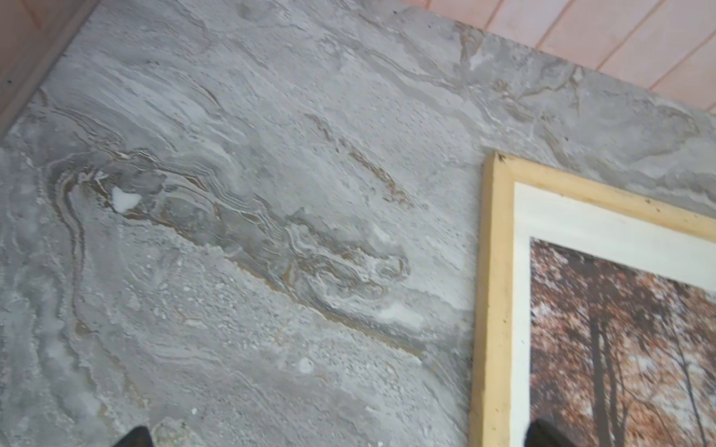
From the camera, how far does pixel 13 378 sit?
220mm

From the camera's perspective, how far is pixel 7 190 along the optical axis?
10.26 inches

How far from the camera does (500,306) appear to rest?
0.29 meters

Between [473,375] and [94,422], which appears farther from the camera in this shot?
[473,375]

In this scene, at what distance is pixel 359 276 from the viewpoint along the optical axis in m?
0.30

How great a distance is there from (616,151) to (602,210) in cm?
9.1

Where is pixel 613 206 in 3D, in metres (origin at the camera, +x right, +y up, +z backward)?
(0.234, 0.014, -0.358)

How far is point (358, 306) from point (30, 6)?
16.03 inches

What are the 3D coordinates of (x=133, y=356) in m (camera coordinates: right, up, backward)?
(-0.150, -0.083, -0.240)

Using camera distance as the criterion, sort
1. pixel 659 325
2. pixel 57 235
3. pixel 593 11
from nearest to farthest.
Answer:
1. pixel 57 235
2. pixel 659 325
3. pixel 593 11

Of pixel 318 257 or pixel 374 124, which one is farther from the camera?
pixel 374 124

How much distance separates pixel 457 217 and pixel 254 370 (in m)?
0.21

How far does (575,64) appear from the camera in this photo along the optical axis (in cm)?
44.9

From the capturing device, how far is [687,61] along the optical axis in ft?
1.43

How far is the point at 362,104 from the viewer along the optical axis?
361 millimetres

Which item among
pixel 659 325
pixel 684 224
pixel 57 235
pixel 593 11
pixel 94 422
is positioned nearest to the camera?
pixel 94 422

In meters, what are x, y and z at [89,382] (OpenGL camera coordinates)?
(-0.173, -0.095, -0.229)

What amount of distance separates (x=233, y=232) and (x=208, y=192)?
3.8cm

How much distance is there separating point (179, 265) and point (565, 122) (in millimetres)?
401

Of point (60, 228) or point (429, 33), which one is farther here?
point (429, 33)

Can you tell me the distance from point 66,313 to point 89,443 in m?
0.08

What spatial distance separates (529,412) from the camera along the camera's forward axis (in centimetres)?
27.5

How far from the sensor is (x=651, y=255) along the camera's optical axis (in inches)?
13.93
